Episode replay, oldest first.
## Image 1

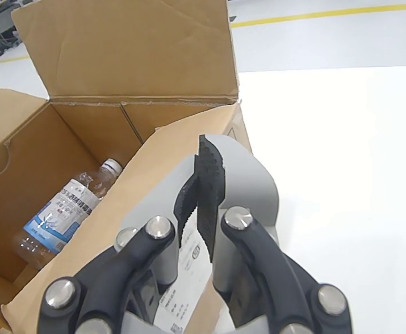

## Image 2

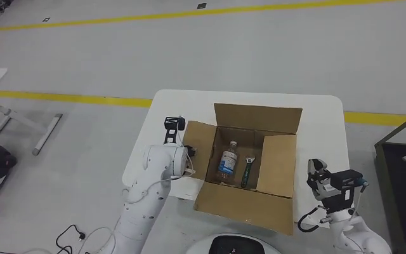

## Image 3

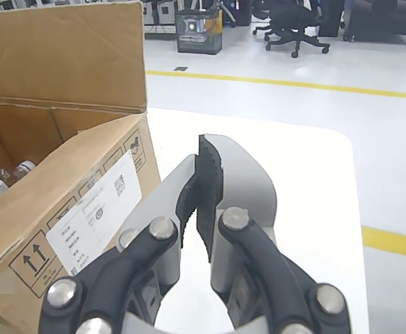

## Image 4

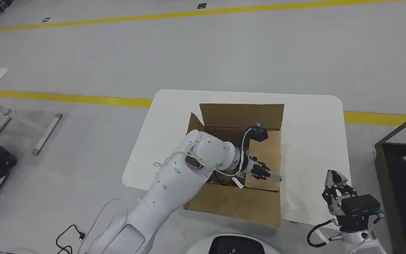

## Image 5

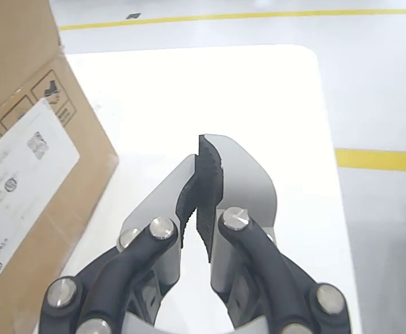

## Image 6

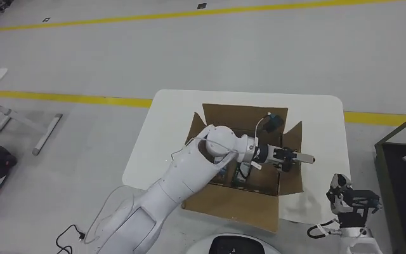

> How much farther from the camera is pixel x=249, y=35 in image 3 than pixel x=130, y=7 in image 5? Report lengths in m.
0.911 m
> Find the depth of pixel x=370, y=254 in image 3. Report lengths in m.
1.013 m
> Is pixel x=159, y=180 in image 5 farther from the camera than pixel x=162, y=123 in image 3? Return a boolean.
False
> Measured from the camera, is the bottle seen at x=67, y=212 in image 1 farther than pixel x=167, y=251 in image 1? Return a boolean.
True
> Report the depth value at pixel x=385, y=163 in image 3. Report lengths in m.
1.396 m
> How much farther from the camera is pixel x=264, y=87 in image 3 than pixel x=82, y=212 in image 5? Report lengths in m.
1.898 m
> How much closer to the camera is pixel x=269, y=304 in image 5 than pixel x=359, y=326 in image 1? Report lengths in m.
0.175 m
